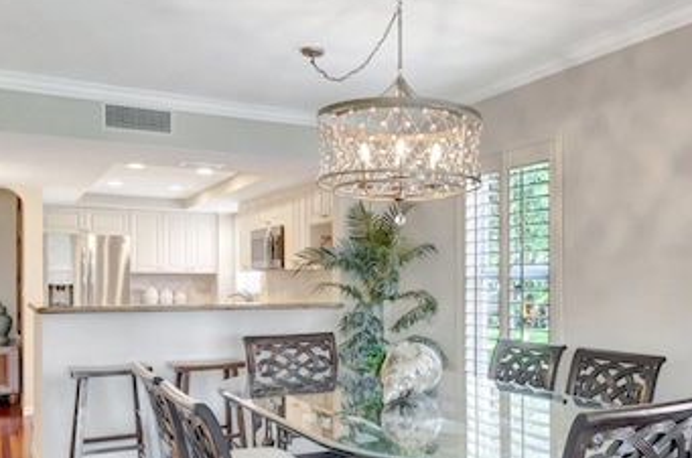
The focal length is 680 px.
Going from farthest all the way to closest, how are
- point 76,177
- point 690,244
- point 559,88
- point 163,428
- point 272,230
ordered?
point 272,230, point 76,177, point 559,88, point 690,244, point 163,428

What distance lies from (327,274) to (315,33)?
3.14m

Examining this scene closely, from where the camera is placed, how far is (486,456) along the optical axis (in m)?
1.96

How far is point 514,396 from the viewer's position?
2889 mm

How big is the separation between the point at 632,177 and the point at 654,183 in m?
0.14

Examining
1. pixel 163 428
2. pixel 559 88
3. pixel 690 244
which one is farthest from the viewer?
pixel 559 88

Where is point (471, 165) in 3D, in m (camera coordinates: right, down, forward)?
(0.55, -0.27, 2.95)

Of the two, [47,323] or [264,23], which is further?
[47,323]

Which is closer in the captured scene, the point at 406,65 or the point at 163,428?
the point at 163,428

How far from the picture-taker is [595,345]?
3.51 meters

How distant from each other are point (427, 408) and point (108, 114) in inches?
118

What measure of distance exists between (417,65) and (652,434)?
111 inches

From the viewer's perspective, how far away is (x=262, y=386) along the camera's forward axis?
3463 mm

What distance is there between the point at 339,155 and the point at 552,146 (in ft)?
4.98

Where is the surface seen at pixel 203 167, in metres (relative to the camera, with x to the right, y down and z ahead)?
(-1.09, -0.46, 5.44)

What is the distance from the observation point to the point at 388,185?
3.02 metres

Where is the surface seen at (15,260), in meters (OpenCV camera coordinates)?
(-3.58, 0.37, 7.72)

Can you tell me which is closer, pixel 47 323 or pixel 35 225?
pixel 47 323

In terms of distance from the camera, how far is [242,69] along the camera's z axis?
4111 millimetres

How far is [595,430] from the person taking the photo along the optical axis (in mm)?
1547

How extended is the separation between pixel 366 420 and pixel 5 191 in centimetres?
652

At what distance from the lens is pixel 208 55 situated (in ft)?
12.7

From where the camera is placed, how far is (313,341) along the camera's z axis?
150 inches
